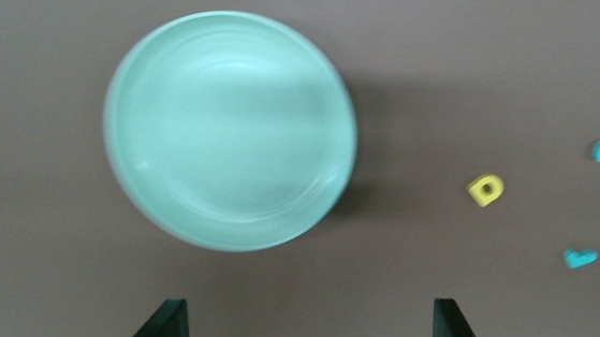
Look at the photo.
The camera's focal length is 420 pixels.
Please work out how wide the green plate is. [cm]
20 cm.
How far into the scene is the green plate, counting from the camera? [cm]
35 cm.
